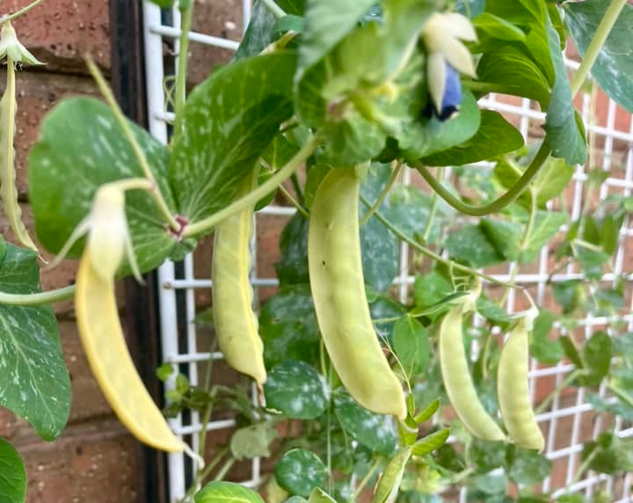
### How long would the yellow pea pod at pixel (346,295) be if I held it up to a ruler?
2.9 inches.

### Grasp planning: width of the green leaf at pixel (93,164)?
1.4 inches.

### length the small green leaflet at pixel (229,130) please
2.0 inches.

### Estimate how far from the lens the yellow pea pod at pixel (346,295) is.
10.4 inches.

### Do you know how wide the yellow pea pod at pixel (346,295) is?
0.6 inches.

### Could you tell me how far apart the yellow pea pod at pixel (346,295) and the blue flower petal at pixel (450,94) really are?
2.8 inches.

